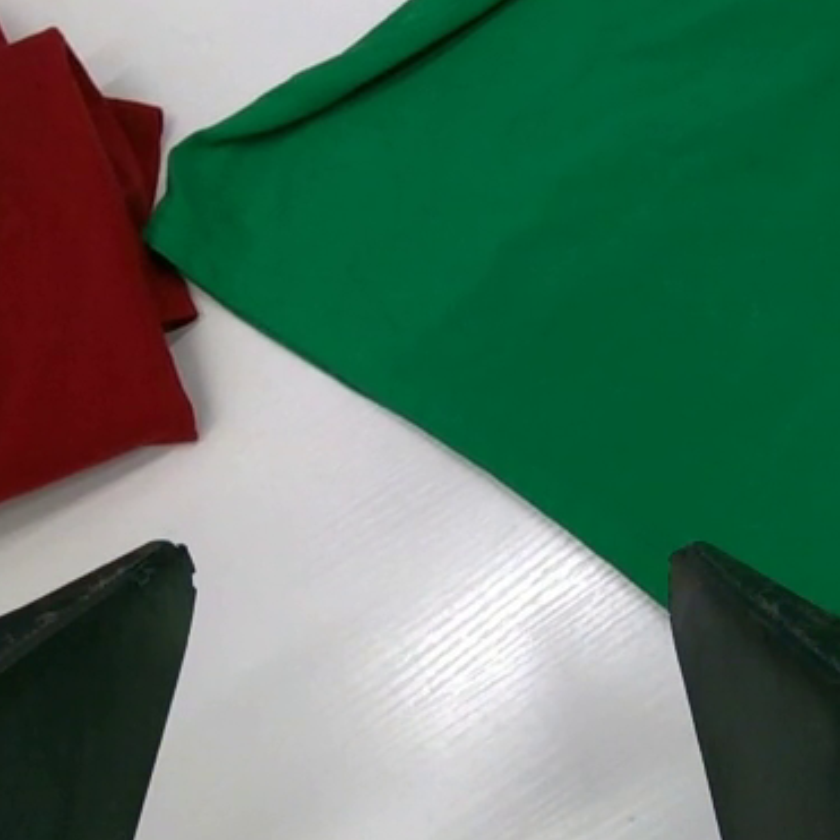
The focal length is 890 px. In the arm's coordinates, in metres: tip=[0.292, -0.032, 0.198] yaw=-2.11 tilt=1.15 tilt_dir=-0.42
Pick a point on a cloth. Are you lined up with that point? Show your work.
Cloth: pixel (739, 220)
Going straight down, the gripper lands at: (576, 621)
Offset right in the image ≈ 0.069 m
Offset up in the image ≈ 0.150 m
Image right, in the arm's axes = (cos(yaw), sin(yaw)) = (cos(-2.11), sin(-2.11)) = (-0.513, -0.858)
Image up, in the arm's axes = (-sin(yaw), cos(yaw)) = (0.858, -0.513)
Move = offset right · image right + offset up · image up = 0.069 · (-0.513, -0.858) + 0.150 · (0.858, -0.513) = (0.093, -0.136) m
Goal = tip + move = (0.292, -0.032) + (0.093, -0.136) = (0.385, -0.168) m
Distance to move = √(0.093² + (-0.136)²) = 0.165 m
Lined up (within 0.02 m)? 0.165 ≥ 0.02, so no
